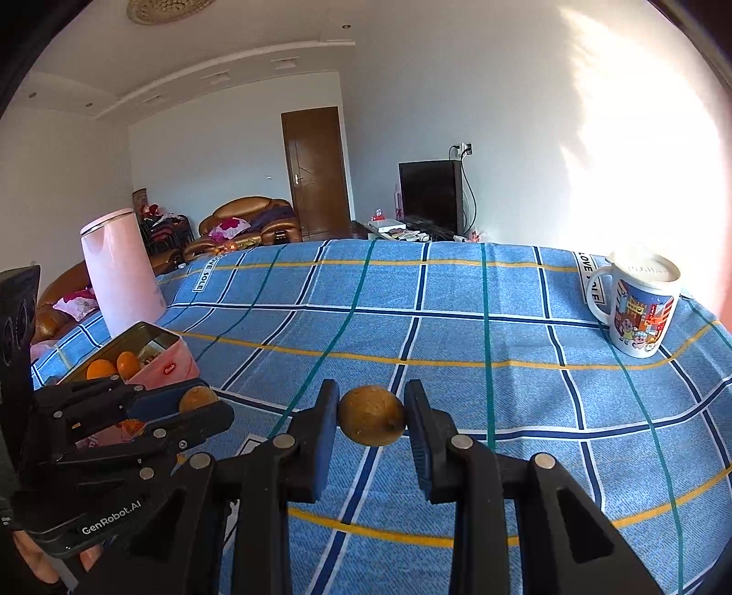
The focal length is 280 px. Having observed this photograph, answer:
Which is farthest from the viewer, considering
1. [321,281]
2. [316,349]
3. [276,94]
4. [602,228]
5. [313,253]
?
[276,94]

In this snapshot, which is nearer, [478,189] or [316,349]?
[316,349]

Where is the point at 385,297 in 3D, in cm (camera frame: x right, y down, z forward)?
(2.0, -2.2, 34.1)

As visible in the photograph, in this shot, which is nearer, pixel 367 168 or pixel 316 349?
pixel 316 349

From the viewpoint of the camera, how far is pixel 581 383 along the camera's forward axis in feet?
0.619

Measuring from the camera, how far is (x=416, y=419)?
3.71 inches

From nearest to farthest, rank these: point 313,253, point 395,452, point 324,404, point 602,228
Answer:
point 324,404 < point 395,452 < point 313,253 < point 602,228

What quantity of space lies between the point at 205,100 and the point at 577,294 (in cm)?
485.3

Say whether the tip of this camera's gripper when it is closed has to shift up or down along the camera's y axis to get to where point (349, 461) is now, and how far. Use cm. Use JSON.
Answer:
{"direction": "down", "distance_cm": 6.0}

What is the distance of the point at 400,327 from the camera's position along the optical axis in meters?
0.305

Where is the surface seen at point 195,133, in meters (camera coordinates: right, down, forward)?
(-2.568, -2.688, 2.911)

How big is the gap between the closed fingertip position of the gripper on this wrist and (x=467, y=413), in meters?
0.100

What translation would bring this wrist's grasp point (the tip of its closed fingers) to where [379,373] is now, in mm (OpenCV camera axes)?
(8, 15, 116)

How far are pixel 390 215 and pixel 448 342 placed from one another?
2.822 m

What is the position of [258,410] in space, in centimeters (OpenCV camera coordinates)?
(-9.3, 8.0, 21.5)

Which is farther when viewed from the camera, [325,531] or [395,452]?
[395,452]

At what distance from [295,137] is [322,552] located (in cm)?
455.6

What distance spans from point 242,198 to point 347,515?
4.195m

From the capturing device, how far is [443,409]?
0.650 feet

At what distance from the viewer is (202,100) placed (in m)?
2.704

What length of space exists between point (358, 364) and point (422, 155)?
82.28 inches

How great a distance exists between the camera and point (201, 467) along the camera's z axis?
2.42 inches

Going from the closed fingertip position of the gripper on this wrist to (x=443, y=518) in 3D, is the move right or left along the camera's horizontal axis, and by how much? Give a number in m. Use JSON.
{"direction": "right", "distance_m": 0.040}

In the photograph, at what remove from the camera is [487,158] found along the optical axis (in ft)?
4.057

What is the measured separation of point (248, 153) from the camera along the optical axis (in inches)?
131.92

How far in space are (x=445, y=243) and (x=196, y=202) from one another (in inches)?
170.26

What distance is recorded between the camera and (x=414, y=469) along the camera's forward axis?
0.513ft
